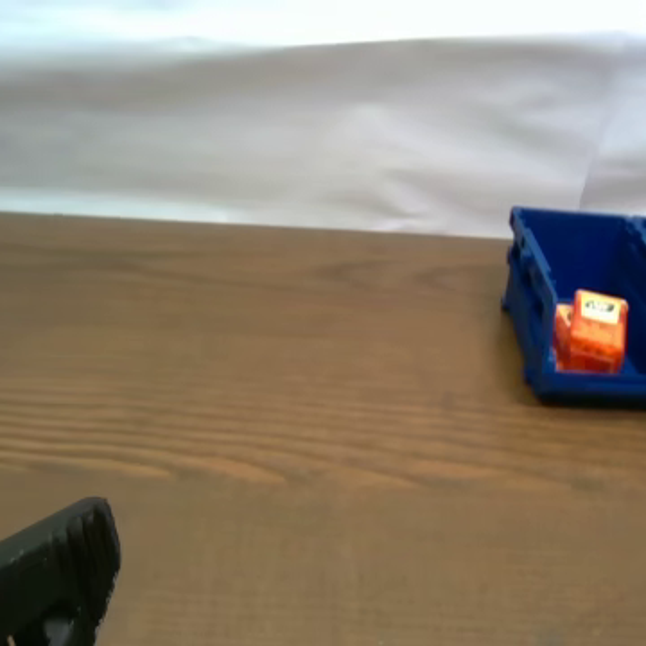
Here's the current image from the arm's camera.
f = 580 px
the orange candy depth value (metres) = 0.391
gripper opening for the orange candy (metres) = 0.047
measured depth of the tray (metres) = 0.385
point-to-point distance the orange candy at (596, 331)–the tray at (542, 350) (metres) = 0.040
